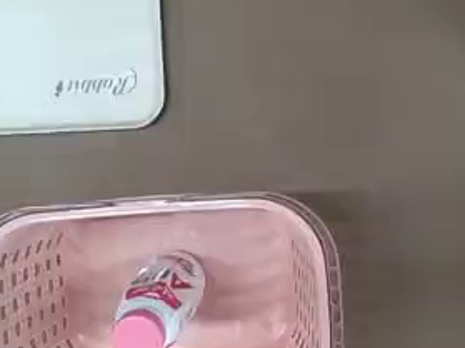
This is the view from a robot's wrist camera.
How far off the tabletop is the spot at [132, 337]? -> 20.5 centimetres
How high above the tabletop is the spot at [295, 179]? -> 0.0 centimetres
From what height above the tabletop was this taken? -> 67.2 centimetres
